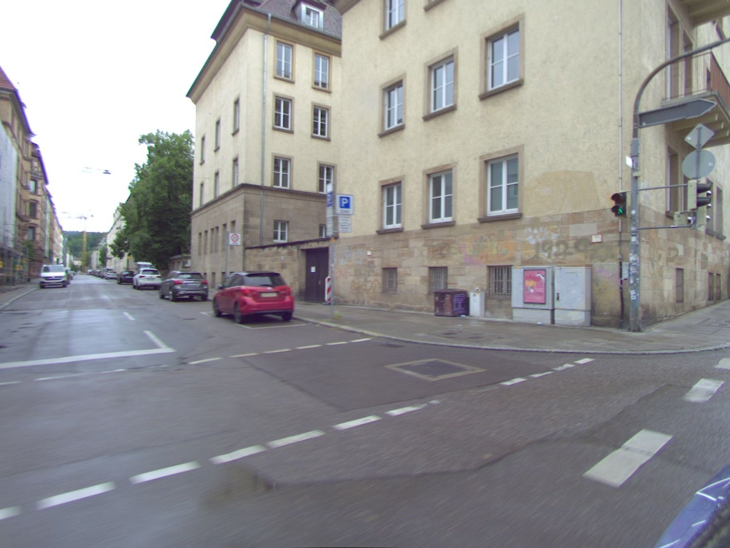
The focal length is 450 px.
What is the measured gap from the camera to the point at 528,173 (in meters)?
13.1

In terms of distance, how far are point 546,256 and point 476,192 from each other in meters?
3.10

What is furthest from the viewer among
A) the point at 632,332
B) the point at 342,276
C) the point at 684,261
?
the point at 342,276

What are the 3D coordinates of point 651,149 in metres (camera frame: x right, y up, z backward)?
(6.93, 2.91, -11.24)

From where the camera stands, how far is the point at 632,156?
33.4ft

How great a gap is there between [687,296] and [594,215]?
4.74m

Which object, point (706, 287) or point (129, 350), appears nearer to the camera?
point (129, 350)

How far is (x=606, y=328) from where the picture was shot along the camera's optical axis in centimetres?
1077

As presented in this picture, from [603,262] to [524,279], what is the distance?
6.47 ft

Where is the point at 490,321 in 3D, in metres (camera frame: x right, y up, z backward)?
(3.33, -1.22, -12.25)

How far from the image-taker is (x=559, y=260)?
12.3m

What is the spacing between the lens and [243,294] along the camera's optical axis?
41.8ft

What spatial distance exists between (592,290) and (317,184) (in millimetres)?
22050

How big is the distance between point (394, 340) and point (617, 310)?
5.67 meters

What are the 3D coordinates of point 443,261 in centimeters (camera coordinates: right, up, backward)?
(264, 41, -1546)

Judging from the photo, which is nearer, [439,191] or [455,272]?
[455,272]

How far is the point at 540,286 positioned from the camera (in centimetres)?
1229

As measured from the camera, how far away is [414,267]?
54.1 ft

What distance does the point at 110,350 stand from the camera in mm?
8447

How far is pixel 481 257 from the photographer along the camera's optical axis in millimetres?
14223

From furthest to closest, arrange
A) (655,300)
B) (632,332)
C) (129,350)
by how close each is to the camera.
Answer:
(655,300)
(632,332)
(129,350)

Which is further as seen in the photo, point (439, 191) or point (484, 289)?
point (439, 191)

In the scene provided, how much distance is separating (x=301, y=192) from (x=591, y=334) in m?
23.1
